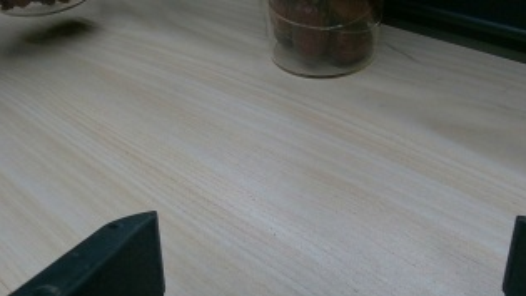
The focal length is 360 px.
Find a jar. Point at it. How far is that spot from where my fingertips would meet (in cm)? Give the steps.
Where the fingertips would meet: pixel (327, 221), depth: about 11.2 cm
Jar: pixel (324, 30), depth: about 18.7 cm
Ahead = object depth - fingertip depth = 18.7 - 11.2 = 7.5 cm
Right of the fingertips: about 0.5 cm
Down from the fingertips: about -9.4 cm
Distance = sqrt(ahead^2 + right^2 + down^2) = sqrt(7.5^2 + 0.5^2 + (-9.4)^2) = 12.0 cm
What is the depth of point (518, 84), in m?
0.191
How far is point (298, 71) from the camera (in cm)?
20.4
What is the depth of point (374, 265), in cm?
12.8
